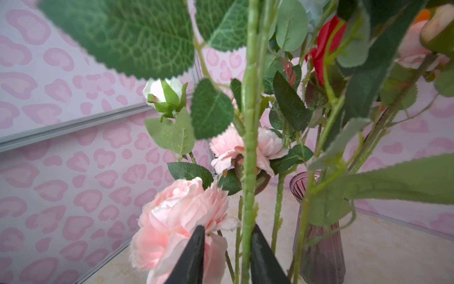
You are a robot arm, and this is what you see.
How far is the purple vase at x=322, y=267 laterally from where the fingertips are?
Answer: Roughly 19.1 centimeters to the right for the purple vase at x=322, y=267.
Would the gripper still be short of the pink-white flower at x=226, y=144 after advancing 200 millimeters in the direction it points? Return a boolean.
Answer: False
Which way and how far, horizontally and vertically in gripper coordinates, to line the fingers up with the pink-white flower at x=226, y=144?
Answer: In the tool frame, pointing the fingers straight at the pink-white flower at x=226, y=144 calls for a shift of 0.2 centimeters to the right and 2.2 centimeters up.
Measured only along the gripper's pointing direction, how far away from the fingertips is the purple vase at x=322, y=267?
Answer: Looks like 10.9 centimeters.
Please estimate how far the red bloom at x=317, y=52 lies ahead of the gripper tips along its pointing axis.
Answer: 8.6 centimeters forward.
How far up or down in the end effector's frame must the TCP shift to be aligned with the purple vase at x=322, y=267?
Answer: The TCP, moving up or down in the gripper's frame to center on the purple vase at x=322, y=267, needs to go 25.5 centimeters down.
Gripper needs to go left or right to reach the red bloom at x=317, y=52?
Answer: I'd say right.
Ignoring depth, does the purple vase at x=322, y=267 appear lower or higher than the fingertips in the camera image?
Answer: The purple vase at x=322, y=267 is lower in the camera image.
